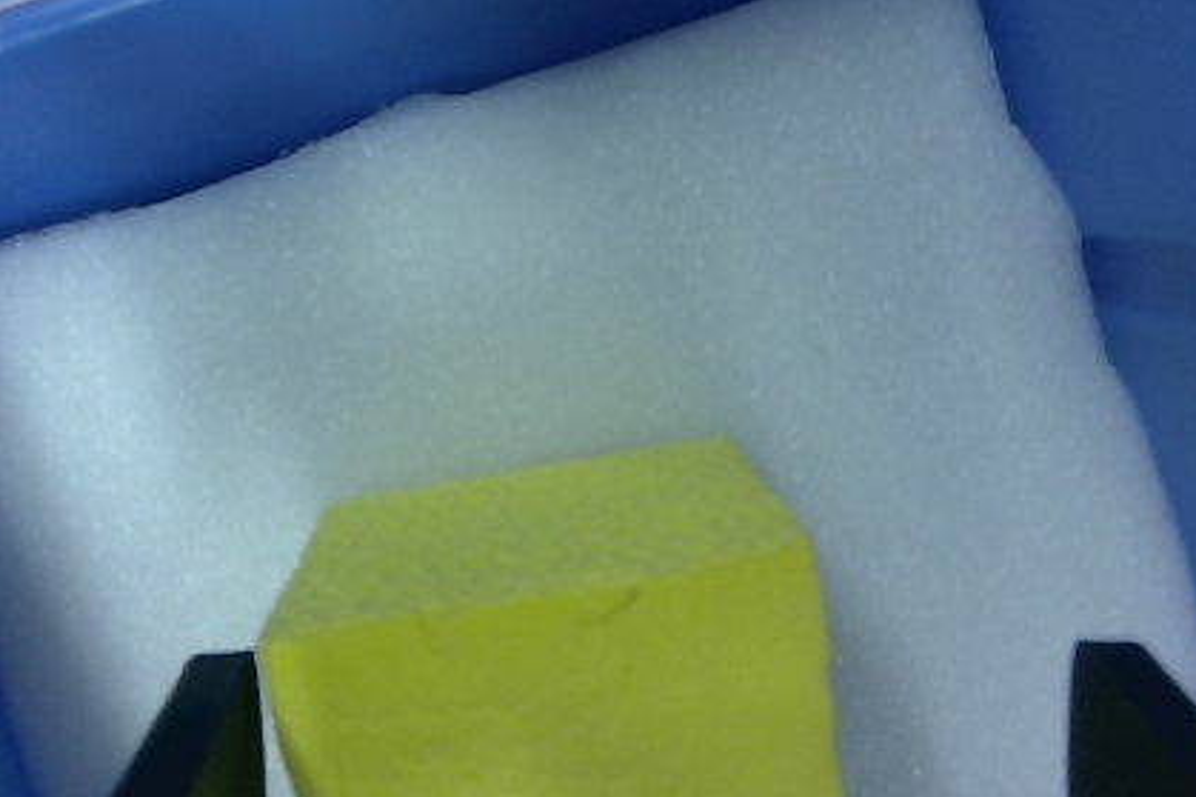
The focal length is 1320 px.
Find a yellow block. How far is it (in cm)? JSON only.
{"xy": [549, 675], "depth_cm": 13.4}
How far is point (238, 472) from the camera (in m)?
0.193
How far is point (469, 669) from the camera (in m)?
0.134
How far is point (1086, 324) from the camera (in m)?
0.197
